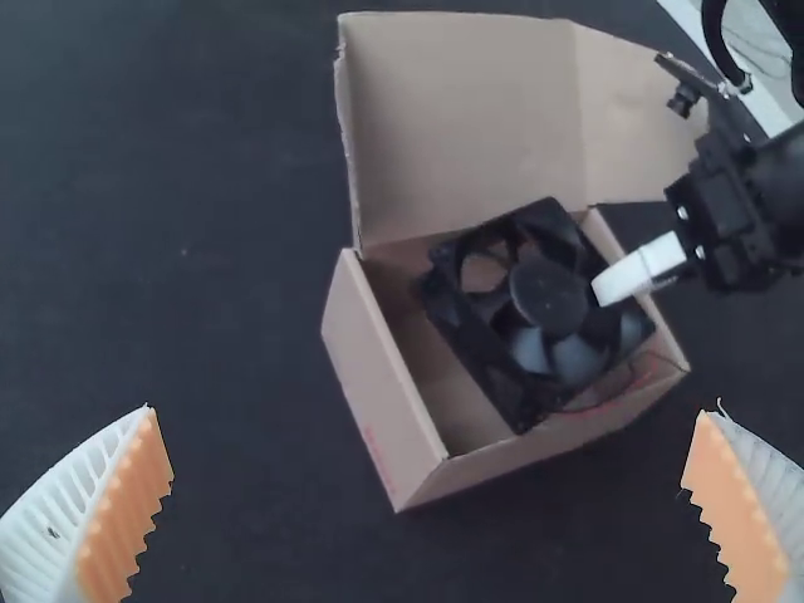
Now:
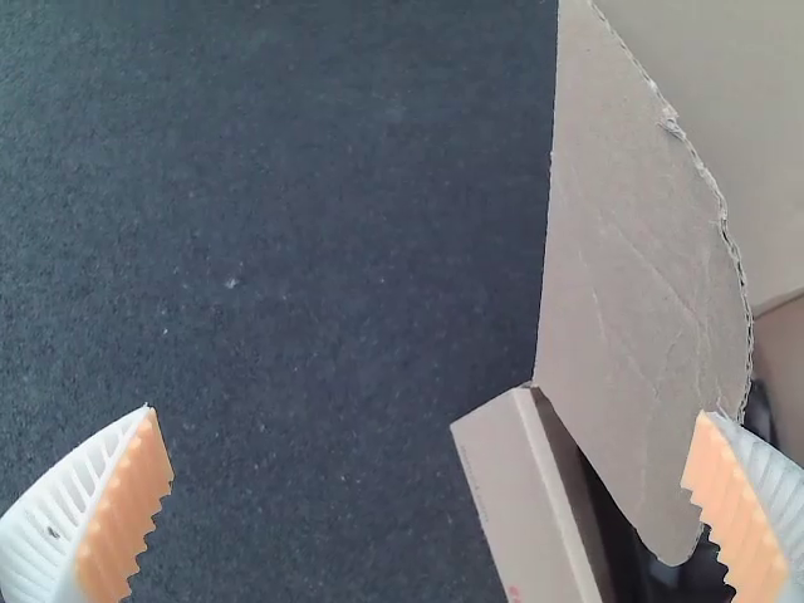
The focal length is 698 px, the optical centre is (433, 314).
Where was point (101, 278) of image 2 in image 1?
[98, 249]
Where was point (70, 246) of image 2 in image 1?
[77, 231]
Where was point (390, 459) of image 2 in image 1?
[282, 354]
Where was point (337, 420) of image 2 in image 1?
[247, 330]
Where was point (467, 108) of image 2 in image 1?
[333, 157]
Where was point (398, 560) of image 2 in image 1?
[289, 419]
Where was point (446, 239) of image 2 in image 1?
[318, 230]
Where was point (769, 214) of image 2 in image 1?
[500, 157]
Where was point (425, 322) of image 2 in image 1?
[304, 276]
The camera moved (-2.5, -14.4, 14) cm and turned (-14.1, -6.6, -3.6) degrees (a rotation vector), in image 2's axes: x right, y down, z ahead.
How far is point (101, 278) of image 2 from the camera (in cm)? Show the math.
In image 1: (98, 249)
Lens distortion: too large to triangulate
Estimated depth ≈ 27.6 cm
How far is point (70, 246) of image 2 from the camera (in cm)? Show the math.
In image 1: (77, 231)
Lens distortion: too large to triangulate
Estimated depth ≈ 27.6 cm
